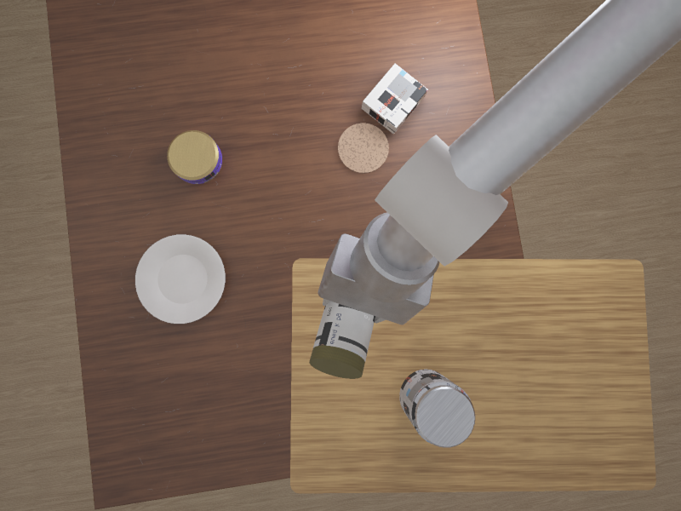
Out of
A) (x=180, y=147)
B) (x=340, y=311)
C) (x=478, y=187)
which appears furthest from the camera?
(x=180, y=147)

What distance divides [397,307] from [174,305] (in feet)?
1.49

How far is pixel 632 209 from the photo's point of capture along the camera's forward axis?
1.72 meters

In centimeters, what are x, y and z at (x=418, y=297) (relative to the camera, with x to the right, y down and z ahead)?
(7.4, 4.0, 43.0)

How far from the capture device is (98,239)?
76.3cm

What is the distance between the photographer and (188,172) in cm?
74.2

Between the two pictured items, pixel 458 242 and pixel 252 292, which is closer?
pixel 458 242

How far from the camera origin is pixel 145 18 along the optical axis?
2.626 ft

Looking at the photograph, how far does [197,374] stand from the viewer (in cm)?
74.7

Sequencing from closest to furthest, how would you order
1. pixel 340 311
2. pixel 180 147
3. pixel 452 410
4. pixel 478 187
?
pixel 478 187 < pixel 340 311 < pixel 452 410 < pixel 180 147

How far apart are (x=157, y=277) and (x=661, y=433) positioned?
6.003 feet

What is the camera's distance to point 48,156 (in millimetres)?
1679

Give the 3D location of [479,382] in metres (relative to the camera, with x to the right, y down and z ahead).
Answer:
(0.234, 0.214, 0.757)

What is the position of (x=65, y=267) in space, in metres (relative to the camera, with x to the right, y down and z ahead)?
(-1.002, 0.045, 1.644)

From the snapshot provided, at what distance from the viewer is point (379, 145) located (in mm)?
786

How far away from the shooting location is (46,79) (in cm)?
170.6

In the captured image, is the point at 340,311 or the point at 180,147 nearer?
the point at 340,311

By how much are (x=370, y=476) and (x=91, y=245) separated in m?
0.60

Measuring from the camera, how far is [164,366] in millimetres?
747

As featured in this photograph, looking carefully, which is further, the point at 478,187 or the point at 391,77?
the point at 391,77

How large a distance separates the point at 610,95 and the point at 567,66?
35mm

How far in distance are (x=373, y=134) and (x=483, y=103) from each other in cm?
20.7

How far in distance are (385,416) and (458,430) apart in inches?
6.33
